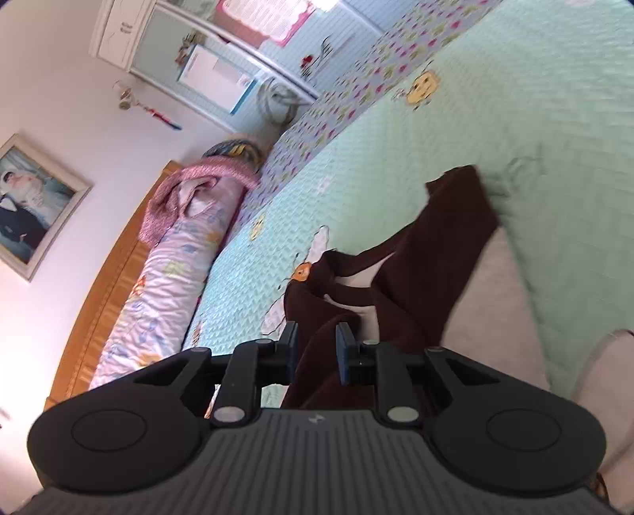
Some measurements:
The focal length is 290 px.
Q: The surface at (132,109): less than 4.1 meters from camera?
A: yes
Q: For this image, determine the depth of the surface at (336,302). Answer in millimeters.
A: Approximately 282 millimeters.
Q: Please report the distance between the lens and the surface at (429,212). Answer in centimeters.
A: Its depth is about 21.5 centimeters.
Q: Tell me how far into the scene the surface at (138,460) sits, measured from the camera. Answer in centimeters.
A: That's 3.7 centimeters.
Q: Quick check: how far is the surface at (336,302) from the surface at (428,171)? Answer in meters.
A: 0.169 meters or so.
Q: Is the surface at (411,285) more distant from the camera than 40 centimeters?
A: no
